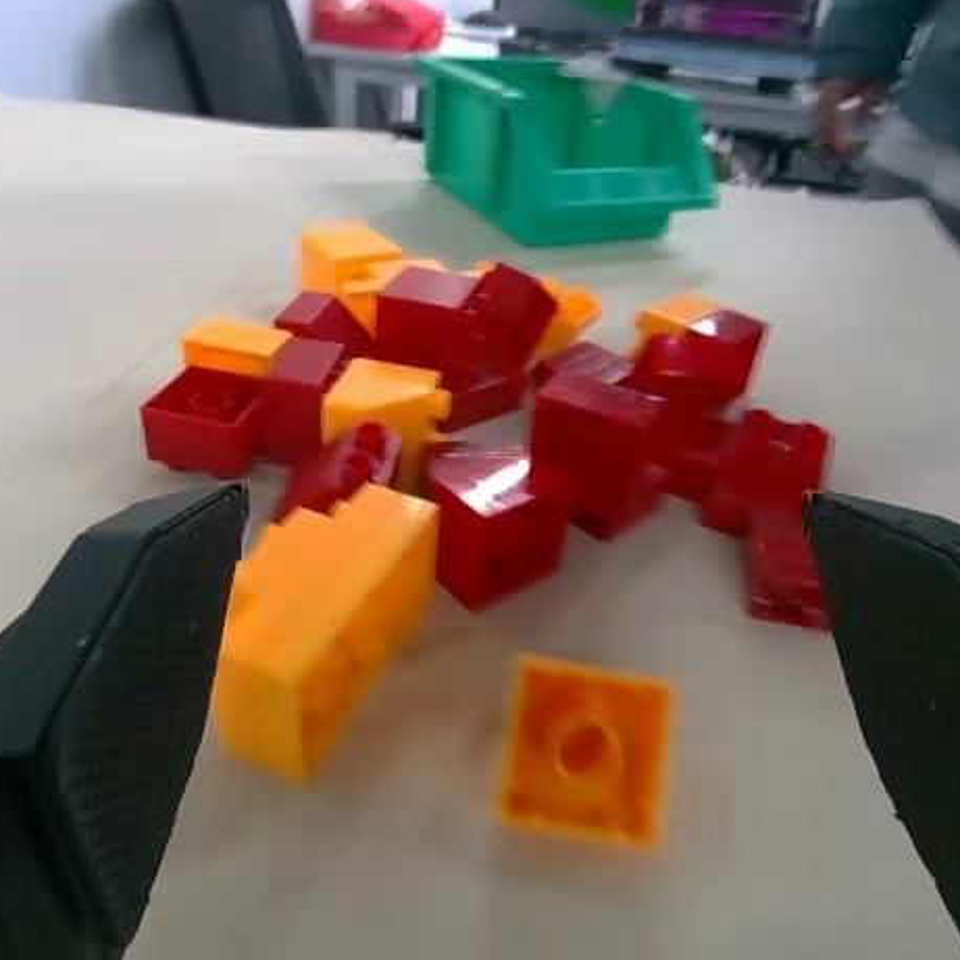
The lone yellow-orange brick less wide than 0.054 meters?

yes

